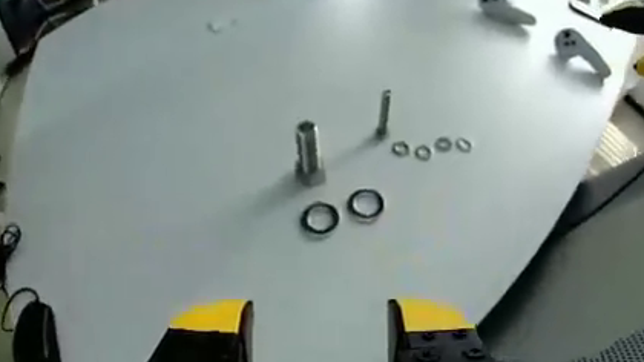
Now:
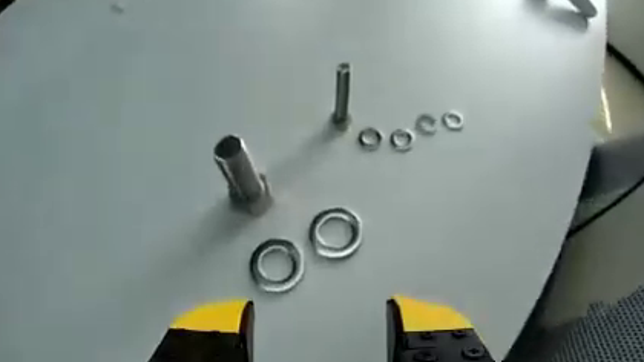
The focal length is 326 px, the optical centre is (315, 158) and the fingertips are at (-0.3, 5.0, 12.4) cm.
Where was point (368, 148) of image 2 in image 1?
[398, 154]
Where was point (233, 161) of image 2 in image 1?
[308, 136]
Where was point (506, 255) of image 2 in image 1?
[489, 246]
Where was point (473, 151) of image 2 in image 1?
[476, 169]
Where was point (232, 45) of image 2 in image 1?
[306, 71]
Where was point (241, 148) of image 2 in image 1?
[314, 130]
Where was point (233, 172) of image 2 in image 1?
[306, 144]
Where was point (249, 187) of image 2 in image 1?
[313, 160]
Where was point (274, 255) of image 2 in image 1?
[320, 212]
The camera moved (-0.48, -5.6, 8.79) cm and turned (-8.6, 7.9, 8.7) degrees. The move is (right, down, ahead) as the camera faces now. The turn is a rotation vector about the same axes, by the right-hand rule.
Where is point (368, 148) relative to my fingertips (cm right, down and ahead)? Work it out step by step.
Same point in image 1: (398, 154)
Lens distortion: small
Without the rotation = (398, 154) rotated by (8.6, -7.9, -8.7) degrees = (347, 96)
Parallax in y = 96 - 148 = -52 px
Pixels from centre = 96 - 158 = -62 px
Depth = (focal length * move down - pixels from centre * move ahead) / parallax = (326 * (-5.6) - (-62) * 8.79) / (-52) = (-1825.6 - (-544.98)) / (-52) = -1280.62 / (-52) = 24.6 cm
Right of the camera = (x - centre x) * depth / focal length = (368 - 315) * 24.6 / 326 = 4.0 cm
Down from the camera = (y - centre y) * depth / focal length = (148 - 158) * 24.6 / 326 = -0.8 cm
Offset = (right, down, depth) - fingertips = (4.0, -0.8, 24.6) - (-0.3, 5.0, 12.4) = (4.3, -5.8, 12.2) cm
Would the fingertips close on that exact spot? no
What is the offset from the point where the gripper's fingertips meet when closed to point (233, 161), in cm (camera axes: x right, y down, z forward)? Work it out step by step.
Same point in image 1: (308, 136)
Lens distortion: small
Without the rotation = (308, 136) rotated by (8.6, -7.9, -8.7) degrees = (255, 90)
Parallax in y = 90 - 161 = -71 px
Pixels from centre = 90 - 158 = -68 px
Depth = (focal length * move down - pixels from centre * move ahead) / parallax = (326 * (-5.6) - (-68) * 8.79) / (-71) = (-1825.6 - (-597.72)) / (-71) = -1227.88 / (-71) = 17.3 cm
Right of the camera = (x - centre x) * depth / focal length = (233 - 315) * 17.3 / 326 = -4.4 cm
Down from the camera = (y - centre y) * depth / focal length = (161 - 158) * 17.3 / 326 = 0.2 cm
Offset = (right, down, depth) - fingertips = (-4.4, 0.2, 17.3) - (-0.3, 5.0, 12.4) = (-4.1, -4.8, 4.9) cm
Would the fingertips close on that exact spot? no
